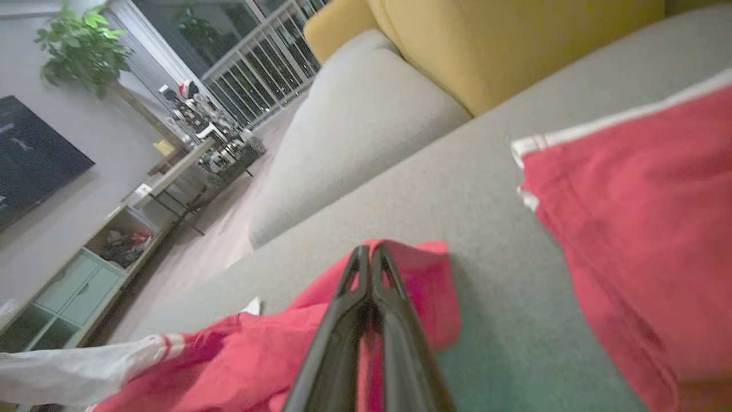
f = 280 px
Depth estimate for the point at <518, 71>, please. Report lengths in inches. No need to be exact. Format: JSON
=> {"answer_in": 17}
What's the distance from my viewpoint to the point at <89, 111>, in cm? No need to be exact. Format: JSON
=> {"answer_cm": 261}
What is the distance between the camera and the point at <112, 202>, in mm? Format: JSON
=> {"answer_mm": 2456}
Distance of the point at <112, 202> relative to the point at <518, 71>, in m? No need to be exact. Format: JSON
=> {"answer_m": 3.22}
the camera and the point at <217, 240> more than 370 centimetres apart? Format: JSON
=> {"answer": false}
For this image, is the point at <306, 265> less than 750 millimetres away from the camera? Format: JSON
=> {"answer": true}
